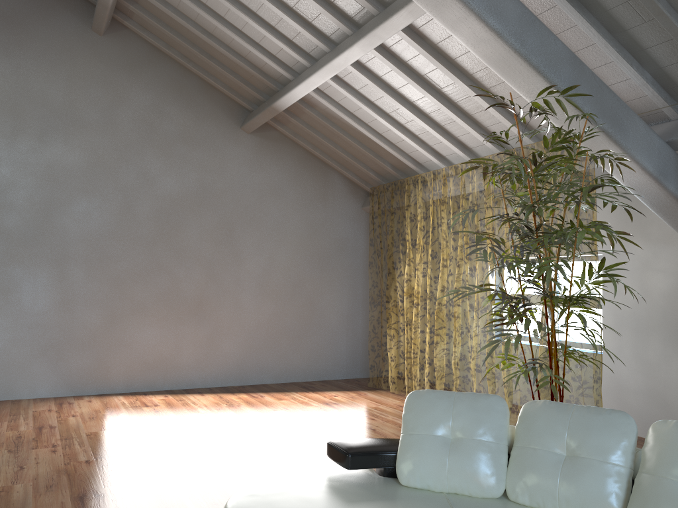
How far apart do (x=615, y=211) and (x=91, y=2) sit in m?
5.92

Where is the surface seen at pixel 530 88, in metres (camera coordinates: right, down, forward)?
(1.26, -1.09, 3.87)

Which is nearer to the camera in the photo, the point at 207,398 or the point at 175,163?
the point at 207,398

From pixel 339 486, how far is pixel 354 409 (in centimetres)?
350

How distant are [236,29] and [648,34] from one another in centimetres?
375

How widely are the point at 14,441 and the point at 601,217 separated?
5438mm

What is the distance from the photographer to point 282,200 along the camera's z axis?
7694mm

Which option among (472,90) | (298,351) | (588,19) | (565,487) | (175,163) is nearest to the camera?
(565,487)

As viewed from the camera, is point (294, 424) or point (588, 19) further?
point (294, 424)

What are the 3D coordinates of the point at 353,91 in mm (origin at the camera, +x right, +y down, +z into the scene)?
(145, -1651, 5962)

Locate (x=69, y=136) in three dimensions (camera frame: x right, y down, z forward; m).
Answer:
(-3.01, -1.31, 6.54)

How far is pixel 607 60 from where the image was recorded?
13.6 ft

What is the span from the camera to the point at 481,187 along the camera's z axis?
14504 millimetres

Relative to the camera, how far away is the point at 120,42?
6.84 metres

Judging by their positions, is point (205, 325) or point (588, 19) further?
point (205, 325)

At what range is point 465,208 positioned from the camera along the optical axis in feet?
73.9

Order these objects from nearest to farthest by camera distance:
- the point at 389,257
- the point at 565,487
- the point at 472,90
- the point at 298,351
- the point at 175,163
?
the point at 565,487, the point at 472,90, the point at 175,163, the point at 298,351, the point at 389,257

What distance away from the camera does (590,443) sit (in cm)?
231

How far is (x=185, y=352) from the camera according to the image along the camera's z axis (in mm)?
7037

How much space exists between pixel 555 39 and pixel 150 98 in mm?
4867

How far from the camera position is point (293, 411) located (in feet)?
19.3

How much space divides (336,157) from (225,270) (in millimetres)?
2055

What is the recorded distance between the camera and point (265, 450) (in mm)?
4472
